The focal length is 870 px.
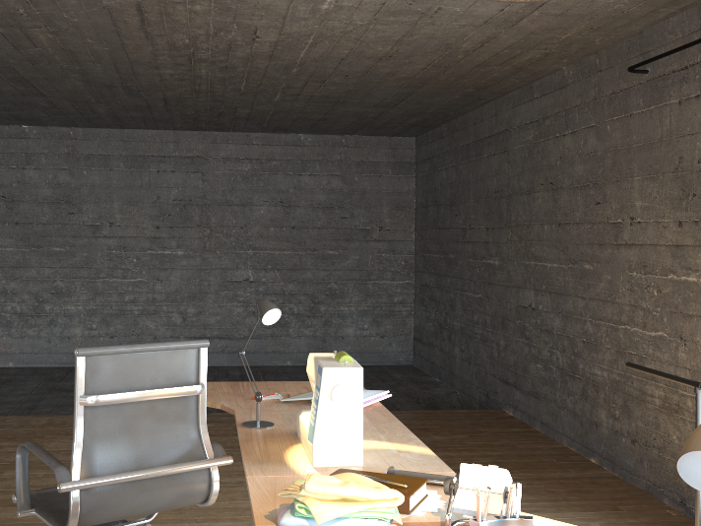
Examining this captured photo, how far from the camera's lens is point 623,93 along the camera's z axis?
198 inches

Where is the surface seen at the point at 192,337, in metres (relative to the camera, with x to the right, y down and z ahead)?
(-1.74, 0.82, 9.57)

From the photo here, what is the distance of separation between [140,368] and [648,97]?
3.32 meters

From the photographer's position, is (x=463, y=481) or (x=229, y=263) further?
(x=229, y=263)

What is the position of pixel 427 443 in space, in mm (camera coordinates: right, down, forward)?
(506, 1187, 5824)

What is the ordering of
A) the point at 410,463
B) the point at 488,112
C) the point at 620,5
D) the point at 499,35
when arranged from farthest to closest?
the point at 488,112, the point at 499,35, the point at 620,5, the point at 410,463

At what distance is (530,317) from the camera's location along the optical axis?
6.46 m

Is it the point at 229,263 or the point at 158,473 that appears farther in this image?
the point at 229,263

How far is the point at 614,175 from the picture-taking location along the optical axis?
515 centimetres

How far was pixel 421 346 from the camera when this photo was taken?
9598 mm

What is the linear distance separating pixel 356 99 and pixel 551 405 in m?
2.95

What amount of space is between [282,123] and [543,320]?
12.5 feet

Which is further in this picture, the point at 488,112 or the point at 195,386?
the point at 488,112

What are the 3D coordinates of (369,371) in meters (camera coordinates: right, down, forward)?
(0.20, 1.16, 9.42)

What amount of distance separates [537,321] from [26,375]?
5.23 m

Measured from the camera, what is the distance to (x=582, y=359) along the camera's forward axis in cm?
560

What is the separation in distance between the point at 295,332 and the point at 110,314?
6.70 ft

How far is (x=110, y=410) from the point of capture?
2.61m

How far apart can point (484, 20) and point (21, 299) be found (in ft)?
21.4

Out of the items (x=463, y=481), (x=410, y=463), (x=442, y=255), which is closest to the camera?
(x=463, y=481)

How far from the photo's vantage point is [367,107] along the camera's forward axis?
7.71 m

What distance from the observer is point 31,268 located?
30.4 ft

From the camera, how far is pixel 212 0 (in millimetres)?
4228
